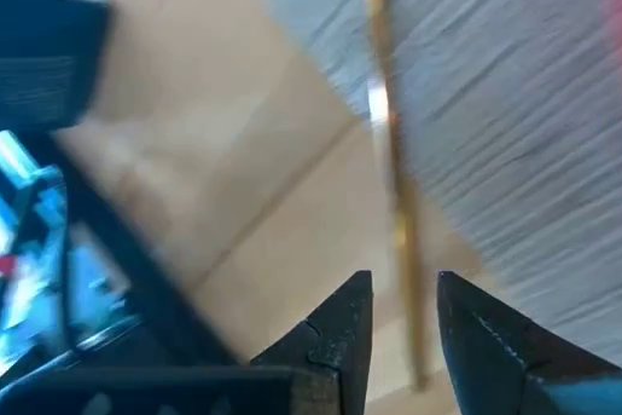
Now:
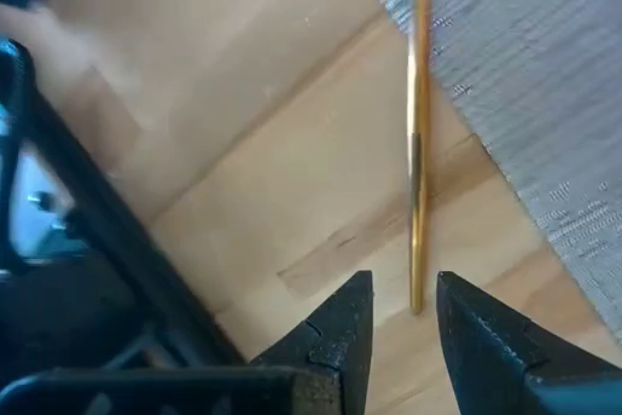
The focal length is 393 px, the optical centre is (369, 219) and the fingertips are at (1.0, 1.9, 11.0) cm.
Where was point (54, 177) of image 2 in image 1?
[111, 261]
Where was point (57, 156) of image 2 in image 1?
[112, 242]
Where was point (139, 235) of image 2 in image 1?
[183, 303]
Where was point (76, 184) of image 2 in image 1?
[128, 266]
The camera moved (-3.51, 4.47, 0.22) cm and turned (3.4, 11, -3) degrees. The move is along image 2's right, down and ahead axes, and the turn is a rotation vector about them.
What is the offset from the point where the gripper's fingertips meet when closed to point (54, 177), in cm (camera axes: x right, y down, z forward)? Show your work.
Same point in image 1: (111, 261)
Lens distortion: small
Without the rotation = (111, 261) rotated by (-3.4, -11, 3) degrees = (-20, 276)
Shift in y = 276 - 177 = 99 px
Pixels from centre = 276 - 219 = 57 px
Depth = (focal length * move down - pixels from centre * move ahead) / shift = (393 * 4.47 - 57 * 0.22) / 99 = (1756.71 - 12.54) / 99 = 1744.17 / 99 = 17.6 cm
Right of the camera ~ -14.3 cm
Down from the camera ~ -1.9 cm
Offset = (right, down, depth) - fingertips = (-14.3, -1.9, 17.6) - (1.0, 1.9, 11.0) = (-15.3, -3.8, 6.6) cm
Would closing now pinch that exact spot? no
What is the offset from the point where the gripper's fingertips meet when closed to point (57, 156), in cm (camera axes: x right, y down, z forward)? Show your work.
Same point in image 1: (112, 242)
Lens distortion: small
Without the rotation = (112, 242) rotated by (-3.4, -11, 3) degrees = (-16, 253)
Shift in y = 253 - 156 = 97 px
Pixels from centre = 253 - 219 = 34 px
Depth = (focal length * move down - pixels from centre * move ahead) / shift = (393 * 4.47 - 34 * 0.22) / 97 = (1756.71 - 7.48) / 97 = 1749.23 / 97 = 18.0 cm
Right of the camera ~ -14.5 cm
Down from the camera ~ -2.9 cm
Offset = (right, down, depth) - fingertips = (-14.5, -2.9, 18.0) - (1.0, 1.9, 11.0) = (-15.5, -4.8, 7.0) cm
Would closing now pinch that exact spot? no
